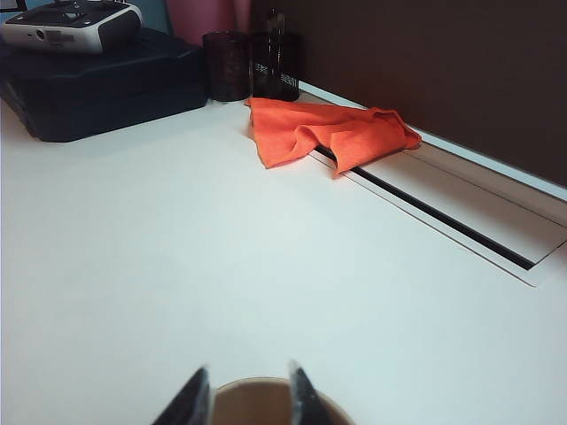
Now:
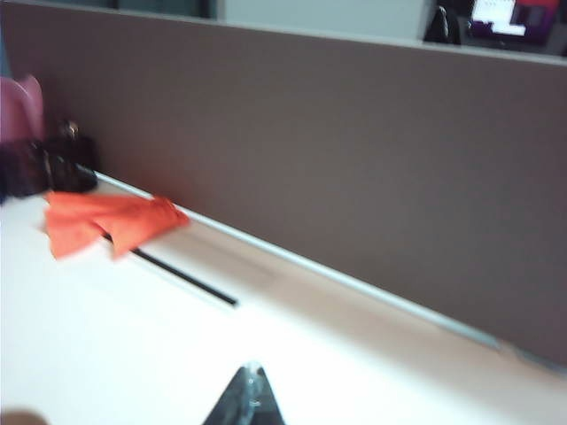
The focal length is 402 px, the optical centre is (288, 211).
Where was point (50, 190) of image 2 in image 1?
[251, 97]
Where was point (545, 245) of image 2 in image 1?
out of view
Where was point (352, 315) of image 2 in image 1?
out of view
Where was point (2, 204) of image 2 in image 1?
[203, 105]
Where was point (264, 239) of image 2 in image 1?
[555, 177]
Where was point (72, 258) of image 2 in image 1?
[284, 170]
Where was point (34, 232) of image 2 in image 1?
[239, 136]
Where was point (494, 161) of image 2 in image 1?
out of view
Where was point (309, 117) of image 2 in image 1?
out of view
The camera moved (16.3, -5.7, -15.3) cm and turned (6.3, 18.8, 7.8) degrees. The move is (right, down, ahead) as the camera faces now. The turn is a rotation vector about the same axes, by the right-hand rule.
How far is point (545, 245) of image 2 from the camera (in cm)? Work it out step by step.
Same point in image 1: out of view, so can't triangulate
Depth by eye: about 41.0 cm
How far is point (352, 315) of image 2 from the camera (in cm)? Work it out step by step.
Same point in image 1: out of view, so can't triangulate
Depth by eye: about 53.7 cm
